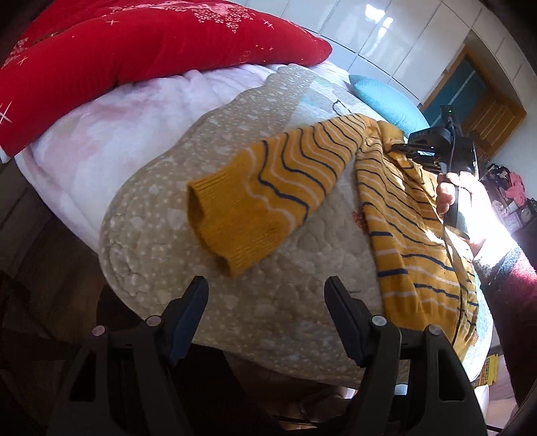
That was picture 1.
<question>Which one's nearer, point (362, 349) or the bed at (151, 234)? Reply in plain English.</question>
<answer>Point (362, 349) is nearer the lens.</answer>
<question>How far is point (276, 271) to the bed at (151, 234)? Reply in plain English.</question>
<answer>3.9 inches or so.</answer>
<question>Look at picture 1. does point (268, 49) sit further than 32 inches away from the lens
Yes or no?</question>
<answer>no</answer>
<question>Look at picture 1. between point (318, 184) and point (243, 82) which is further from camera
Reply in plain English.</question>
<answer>Point (243, 82).</answer>
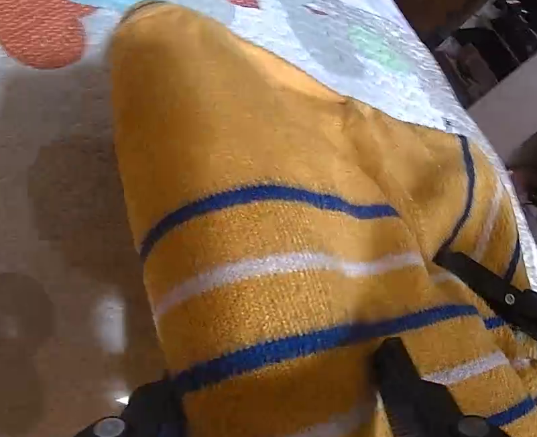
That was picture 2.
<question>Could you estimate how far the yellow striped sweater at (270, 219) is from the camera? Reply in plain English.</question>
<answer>Around 4.4 inches.</answer>
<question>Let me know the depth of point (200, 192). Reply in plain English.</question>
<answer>I'd say 4.4 inches.</answer>
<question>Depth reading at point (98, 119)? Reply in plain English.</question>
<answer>The camera is 8.8 inches from point (98, 119).</answer>
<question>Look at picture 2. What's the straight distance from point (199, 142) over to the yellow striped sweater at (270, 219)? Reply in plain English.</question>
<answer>Approximately 1.2 inches.</answer>
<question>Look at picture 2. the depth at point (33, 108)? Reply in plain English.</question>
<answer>Maybe 8.1 inches.</answer>
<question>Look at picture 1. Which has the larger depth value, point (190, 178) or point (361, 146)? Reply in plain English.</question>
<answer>That's point (361, 146).</answer>
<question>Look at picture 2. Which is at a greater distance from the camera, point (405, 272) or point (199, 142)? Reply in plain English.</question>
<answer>It would be point (405, 272).</answer>
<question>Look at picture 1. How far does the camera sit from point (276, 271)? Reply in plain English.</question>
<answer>Approximately 6.0 inches.</answer>
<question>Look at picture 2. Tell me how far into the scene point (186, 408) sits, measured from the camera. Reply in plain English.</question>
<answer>Maybe 3.8 inches.</answer>
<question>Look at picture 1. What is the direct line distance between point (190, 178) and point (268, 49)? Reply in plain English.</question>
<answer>I get 18.4 inches.</answer>
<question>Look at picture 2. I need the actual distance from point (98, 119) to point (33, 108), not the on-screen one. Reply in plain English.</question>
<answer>Best guess: 1.6 inches.</answer>
